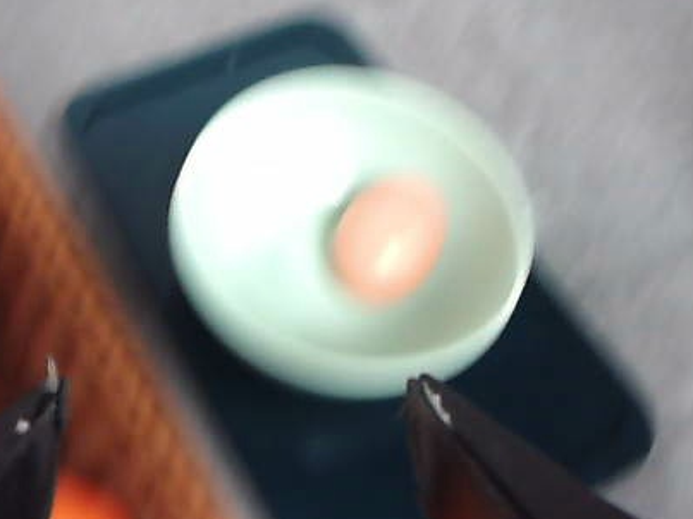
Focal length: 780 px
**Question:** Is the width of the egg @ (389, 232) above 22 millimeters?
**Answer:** yes

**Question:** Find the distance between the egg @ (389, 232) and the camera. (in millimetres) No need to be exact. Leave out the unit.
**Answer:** 349

